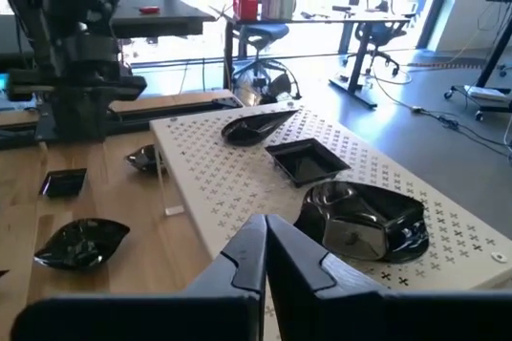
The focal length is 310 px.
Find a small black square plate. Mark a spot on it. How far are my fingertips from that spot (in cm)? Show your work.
Where the fingertips would meet: at (269, 224), depth ~ 10.9 cm
Small black square plate: at (62, 184), depth ~ 50.1 cm
Forward = object depth - fingertip depth = 50.1 - 10.9 = 39.2 cm
Right of the fingertips ~ -29.8 cm
Down from the fingertips ~ 0.3 cm
Distance = sqrt(forward**2 + right**2 + down**2) = sqrt(39.2**2 + (-29.8)**2 + 0.3**2) = 49.2 cm
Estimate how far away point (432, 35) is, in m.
4.231
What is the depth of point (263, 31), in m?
3.028
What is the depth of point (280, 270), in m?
0.081
